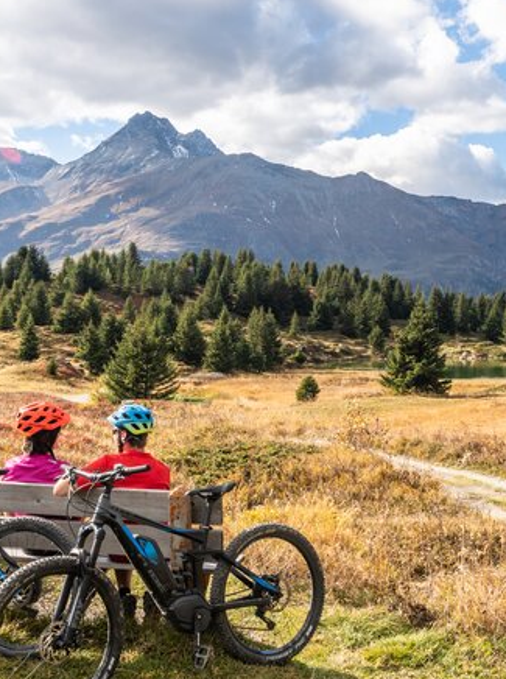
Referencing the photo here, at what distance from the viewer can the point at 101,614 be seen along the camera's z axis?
20.1 ft

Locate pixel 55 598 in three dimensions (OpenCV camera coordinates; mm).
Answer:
(-1934, 2553, 6202)

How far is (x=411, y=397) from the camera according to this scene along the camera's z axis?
5079 cm

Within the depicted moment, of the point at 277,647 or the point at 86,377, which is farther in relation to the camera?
the point at 86,377

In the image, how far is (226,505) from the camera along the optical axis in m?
13.9

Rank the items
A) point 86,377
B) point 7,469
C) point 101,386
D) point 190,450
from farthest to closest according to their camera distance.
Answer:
point 86,377, point 101,386, point 190,450, point 7,469

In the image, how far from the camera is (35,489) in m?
6.40

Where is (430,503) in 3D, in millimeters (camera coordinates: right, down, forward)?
(4233, 3931, 14533)

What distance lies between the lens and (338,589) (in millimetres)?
8026

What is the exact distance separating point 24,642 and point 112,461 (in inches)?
68.8

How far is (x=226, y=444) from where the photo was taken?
20051 mm

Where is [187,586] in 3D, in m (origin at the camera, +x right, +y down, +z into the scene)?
(-0.62, 2.36, 5.95)

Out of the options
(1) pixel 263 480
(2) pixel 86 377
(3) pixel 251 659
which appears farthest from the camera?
(2) pixel 86 377

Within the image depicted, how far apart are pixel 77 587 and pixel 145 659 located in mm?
1269

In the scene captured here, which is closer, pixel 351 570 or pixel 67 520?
pixel 67 520

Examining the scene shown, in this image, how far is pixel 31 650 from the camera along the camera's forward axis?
5.32m

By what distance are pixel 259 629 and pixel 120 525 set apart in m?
1.99

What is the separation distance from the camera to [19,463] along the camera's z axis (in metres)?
7.02

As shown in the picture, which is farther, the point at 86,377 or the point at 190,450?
the point at 86,377

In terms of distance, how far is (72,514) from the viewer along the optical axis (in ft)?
20.1

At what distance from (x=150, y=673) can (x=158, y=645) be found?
0.47 meters

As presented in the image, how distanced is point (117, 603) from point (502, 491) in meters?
15.2

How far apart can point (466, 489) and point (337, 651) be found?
12.3 metres
